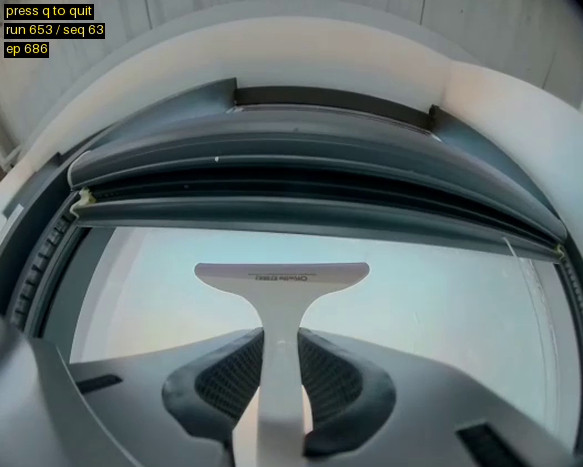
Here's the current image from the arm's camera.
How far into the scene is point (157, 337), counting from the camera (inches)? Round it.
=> about 4 inches
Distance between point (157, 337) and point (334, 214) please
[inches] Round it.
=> about 7 inches
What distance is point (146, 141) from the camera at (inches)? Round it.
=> about 4 inches
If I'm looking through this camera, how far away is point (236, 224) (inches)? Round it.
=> about 4 inches
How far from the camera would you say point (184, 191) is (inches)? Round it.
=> about 4 inches
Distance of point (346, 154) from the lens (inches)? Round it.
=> about 4 inches
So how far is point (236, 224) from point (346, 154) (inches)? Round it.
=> about 3 inches
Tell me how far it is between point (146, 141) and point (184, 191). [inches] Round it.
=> about 2 inches
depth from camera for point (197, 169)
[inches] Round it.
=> about 4 inches
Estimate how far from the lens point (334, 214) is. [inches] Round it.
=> about 4 inches
